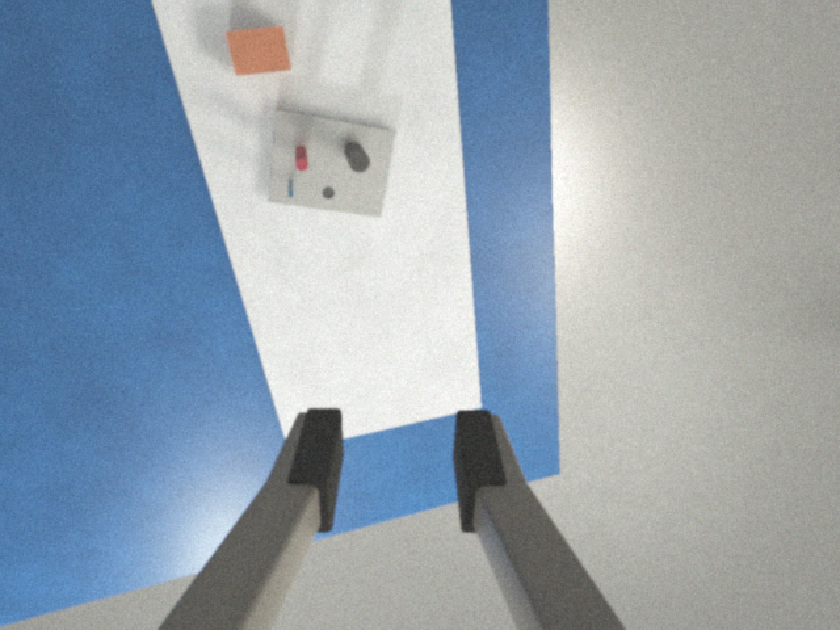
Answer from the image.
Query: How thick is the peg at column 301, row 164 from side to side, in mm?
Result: 9 mm.
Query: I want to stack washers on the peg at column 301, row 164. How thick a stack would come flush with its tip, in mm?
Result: 58 mm.
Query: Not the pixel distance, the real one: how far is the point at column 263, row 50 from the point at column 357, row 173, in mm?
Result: 116 mm.
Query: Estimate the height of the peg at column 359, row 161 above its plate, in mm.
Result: 45 mm.
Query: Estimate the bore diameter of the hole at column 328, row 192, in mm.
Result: 11 mm.
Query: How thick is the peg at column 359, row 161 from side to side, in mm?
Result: 17 mm.
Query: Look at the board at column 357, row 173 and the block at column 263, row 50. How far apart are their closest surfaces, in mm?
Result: 27 mm.
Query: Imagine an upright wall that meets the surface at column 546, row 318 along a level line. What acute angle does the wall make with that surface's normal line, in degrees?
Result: 0 degrees.
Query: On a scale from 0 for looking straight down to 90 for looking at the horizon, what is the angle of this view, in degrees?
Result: 29 degrees.
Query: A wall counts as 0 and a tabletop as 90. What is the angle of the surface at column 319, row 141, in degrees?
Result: 90 degrees.
